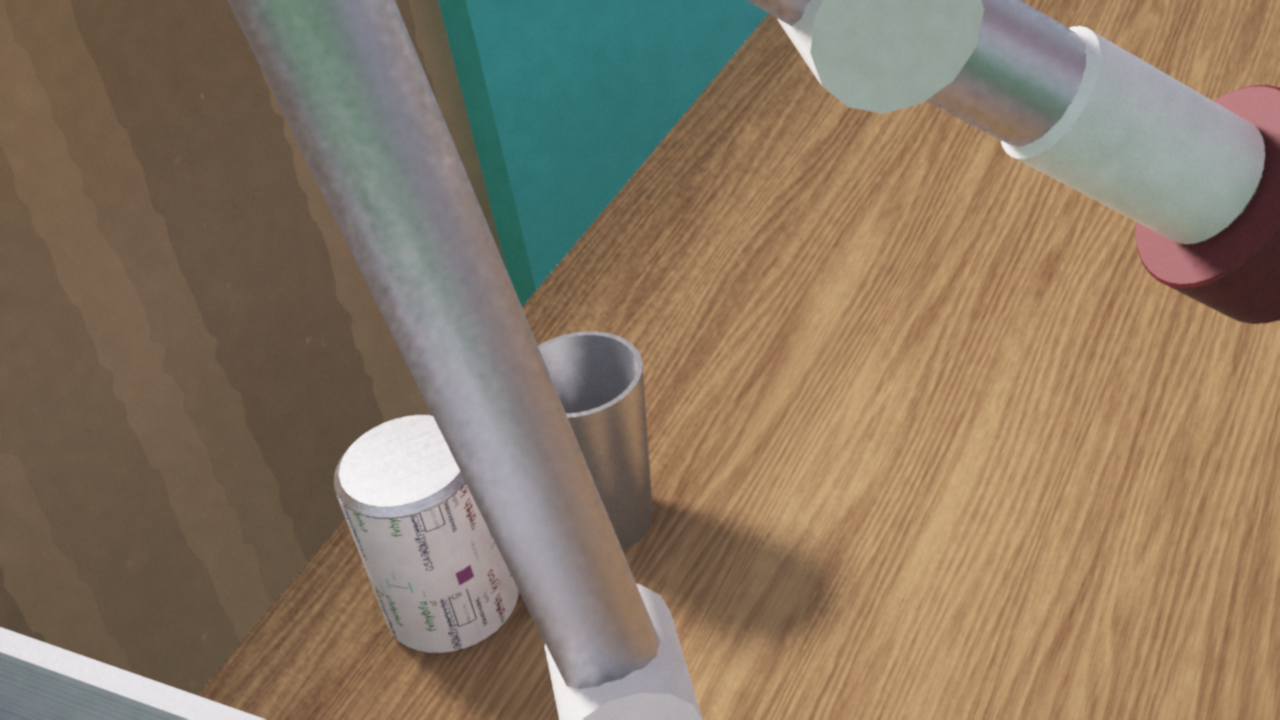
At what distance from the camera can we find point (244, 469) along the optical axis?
121.2cm

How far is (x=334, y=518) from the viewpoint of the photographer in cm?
133.4

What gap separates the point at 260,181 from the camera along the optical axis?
3.832 feet

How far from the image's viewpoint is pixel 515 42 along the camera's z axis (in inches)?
55.26

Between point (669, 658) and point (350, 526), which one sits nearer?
point (669, 658)

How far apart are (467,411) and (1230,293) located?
0.256m

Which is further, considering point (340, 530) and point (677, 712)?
point (340, 530)

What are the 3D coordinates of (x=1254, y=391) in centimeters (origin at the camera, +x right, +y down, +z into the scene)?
(35.1, 1.8, 84.1)

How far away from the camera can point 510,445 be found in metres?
0.466

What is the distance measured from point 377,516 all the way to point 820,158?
1.711 feet

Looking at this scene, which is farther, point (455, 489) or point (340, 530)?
point (340, 530)

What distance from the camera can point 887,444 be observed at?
2.800 feet

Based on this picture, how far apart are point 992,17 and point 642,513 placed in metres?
0.429

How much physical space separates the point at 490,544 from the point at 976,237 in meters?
0.427

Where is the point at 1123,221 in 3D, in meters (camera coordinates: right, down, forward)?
(0.324, -0.093, 0.986)

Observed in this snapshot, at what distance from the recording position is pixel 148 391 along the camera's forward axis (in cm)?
110.0

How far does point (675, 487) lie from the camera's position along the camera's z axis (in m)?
0.852
